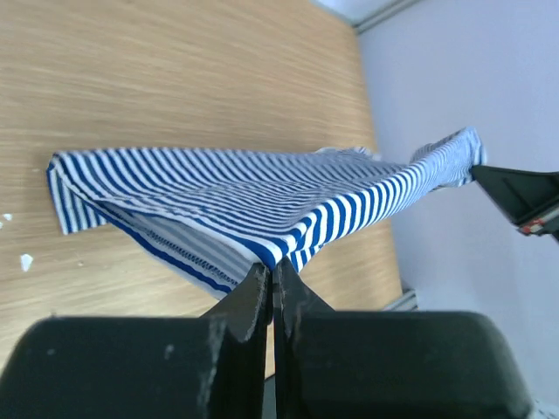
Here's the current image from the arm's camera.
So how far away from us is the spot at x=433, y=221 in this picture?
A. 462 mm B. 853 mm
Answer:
B. 853 mm
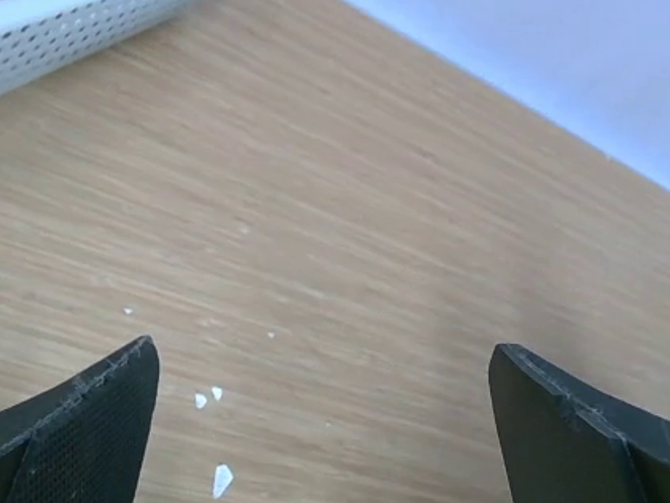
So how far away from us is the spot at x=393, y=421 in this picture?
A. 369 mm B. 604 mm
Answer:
A. 369 mm
